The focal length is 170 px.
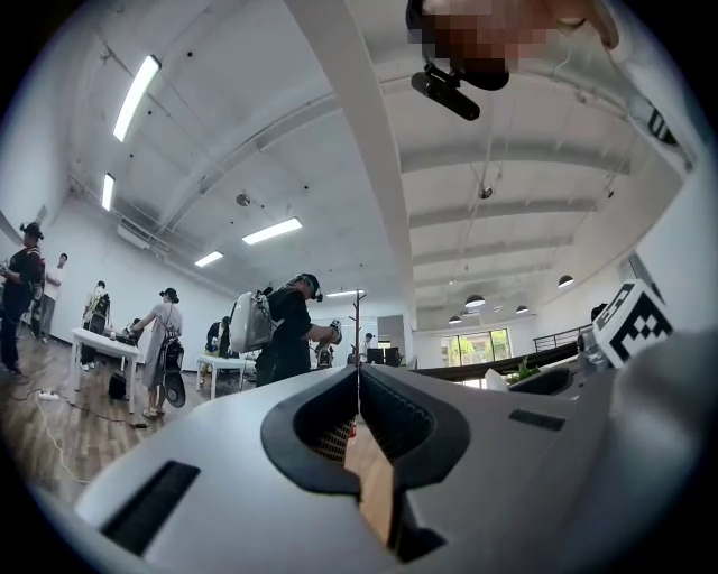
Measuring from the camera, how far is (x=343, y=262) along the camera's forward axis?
203.91 inches

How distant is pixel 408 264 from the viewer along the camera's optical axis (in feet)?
6.92

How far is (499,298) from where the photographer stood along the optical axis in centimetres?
606.2

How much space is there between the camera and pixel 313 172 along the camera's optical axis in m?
2.44

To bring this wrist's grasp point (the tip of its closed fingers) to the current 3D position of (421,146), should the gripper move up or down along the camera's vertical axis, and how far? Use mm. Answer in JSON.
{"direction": "up", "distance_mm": 2142}

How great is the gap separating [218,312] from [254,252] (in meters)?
2.70

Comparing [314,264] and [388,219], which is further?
[314,264]

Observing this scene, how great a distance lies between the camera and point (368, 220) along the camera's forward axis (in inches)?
139.54

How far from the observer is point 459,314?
624.5 centimetres

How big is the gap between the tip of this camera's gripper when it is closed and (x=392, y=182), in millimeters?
1245

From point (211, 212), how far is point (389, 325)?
19.593ft

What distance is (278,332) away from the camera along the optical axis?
39.26 inches

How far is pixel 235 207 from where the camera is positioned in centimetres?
293.6

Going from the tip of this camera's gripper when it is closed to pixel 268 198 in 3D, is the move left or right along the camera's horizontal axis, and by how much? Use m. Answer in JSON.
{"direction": "left", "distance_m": 1.748}

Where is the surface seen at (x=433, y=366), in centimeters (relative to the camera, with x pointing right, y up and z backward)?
(283.5, -305.9, -573.3)

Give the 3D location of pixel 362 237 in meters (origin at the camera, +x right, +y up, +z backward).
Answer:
(0.112, 1.184, -4.066)

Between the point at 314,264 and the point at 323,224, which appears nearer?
the point at 323,224

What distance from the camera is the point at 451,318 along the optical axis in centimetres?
622.7

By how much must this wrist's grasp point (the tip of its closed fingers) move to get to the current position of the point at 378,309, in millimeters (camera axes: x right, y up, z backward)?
(713, -832, -5842)

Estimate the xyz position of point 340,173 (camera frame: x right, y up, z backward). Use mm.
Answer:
(-293, 1847, -2486)

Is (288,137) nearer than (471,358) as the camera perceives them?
Yes

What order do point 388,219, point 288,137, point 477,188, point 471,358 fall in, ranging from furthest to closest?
1. point 471,358
2. point 477,188
3. point 288,137
4. point 388,219

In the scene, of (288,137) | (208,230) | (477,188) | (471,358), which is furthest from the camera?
(471,358)

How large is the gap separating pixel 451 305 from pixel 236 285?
8.46 m

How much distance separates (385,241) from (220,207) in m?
3.92

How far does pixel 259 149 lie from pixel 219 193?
5.021 feet

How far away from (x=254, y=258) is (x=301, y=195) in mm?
3005
